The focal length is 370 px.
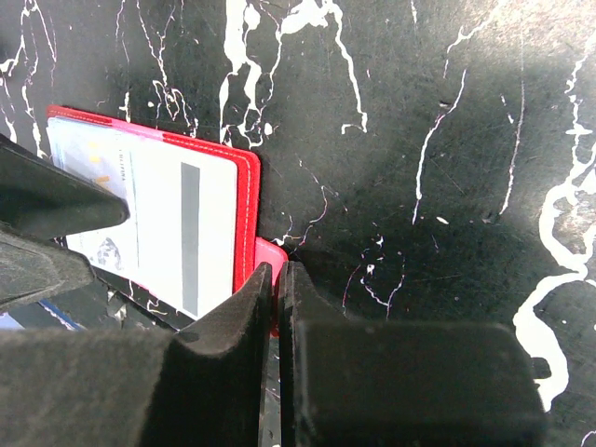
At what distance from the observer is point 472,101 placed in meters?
0.115

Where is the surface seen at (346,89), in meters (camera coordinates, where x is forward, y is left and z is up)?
(0.134, -0.018, 0.050)

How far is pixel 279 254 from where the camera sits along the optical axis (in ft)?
0.555

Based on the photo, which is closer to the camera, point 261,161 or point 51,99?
point 261,161

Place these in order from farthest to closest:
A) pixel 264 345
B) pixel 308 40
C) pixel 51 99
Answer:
pixel 51 99, pixel 308 40, pixel 264 345

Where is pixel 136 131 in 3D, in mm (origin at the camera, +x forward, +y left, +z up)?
(193, 86, 51)

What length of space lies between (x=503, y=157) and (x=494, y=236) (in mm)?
27

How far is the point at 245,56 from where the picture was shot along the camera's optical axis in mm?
150

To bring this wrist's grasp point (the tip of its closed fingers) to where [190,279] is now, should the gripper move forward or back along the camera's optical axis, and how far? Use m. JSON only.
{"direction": "forward", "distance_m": 0.052}

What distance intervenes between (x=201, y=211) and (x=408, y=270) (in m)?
0.101

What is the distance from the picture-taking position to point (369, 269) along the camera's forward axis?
15.3 cm

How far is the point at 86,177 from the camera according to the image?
8.61 inches

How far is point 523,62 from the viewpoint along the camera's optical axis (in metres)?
0.106

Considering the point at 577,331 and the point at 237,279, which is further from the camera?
the point at 237,279

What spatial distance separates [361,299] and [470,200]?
0.203ft

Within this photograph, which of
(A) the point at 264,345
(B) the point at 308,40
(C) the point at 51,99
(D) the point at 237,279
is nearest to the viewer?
(A) the point at 264,345

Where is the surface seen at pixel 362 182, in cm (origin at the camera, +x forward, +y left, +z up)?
(14.2, -2.5, 1.7)

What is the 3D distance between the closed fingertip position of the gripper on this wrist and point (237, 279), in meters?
0.041

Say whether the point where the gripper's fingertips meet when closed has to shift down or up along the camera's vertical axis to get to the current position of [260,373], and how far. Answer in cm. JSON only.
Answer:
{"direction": "down", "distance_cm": 2.2}

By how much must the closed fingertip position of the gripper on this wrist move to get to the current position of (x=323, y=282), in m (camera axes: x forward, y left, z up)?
(0.017, -0.019, -0.008)

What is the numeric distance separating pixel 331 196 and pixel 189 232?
0.268 feet

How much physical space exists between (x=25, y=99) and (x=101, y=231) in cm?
10.2

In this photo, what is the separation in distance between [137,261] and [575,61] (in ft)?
0.737

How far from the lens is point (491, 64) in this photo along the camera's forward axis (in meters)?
0.110

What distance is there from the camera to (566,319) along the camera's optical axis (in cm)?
12.2

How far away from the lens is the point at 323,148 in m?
0.146

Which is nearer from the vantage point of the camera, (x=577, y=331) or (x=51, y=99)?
(x=577, y=331)
